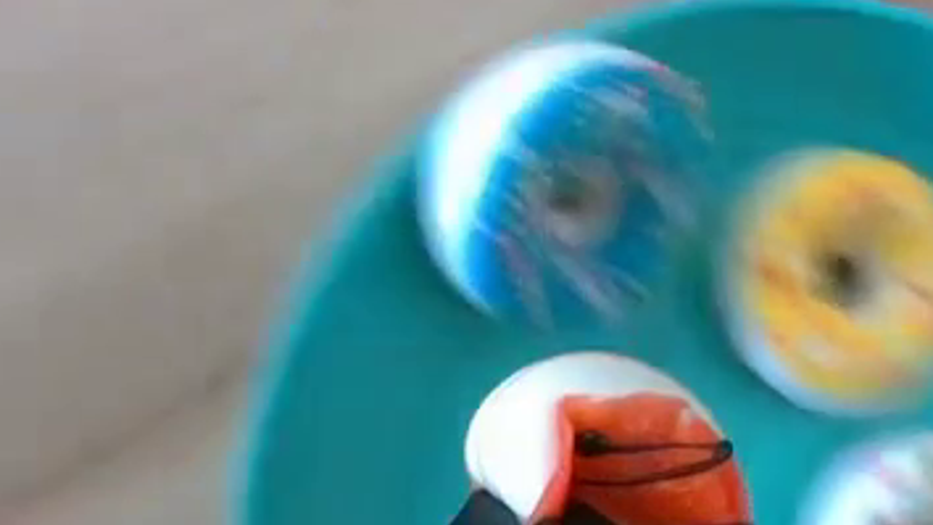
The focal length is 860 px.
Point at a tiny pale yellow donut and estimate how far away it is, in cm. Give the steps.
Location: (847, 273)
Edge pixels: (836, 408), (853, 151)
Size in pixels = sqrt((853 - 836)**2 + (408 - 151)**2) = 258 px
Actual size ~ 5.5 cm
Depth = focal length * actual size / size in pixels = 860 * 5.5 / 258 = 18.3 cm
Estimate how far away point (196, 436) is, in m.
0.176
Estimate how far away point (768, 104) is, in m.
0.180
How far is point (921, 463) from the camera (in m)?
0.188
